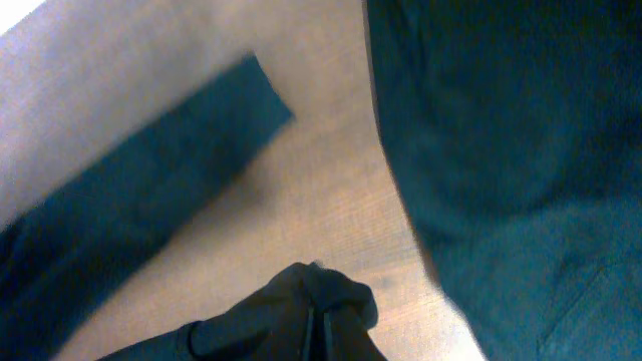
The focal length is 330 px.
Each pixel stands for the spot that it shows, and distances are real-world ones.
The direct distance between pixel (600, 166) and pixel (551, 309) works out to 0.102 m.
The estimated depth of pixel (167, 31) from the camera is 0.318 m.
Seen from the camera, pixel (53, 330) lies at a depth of 0.323 m.
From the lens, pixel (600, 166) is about 0.219 m away.
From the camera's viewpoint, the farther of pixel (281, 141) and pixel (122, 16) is pixel (122, 16).
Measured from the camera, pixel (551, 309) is 0.218 m away.
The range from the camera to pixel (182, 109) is 0.308 m.
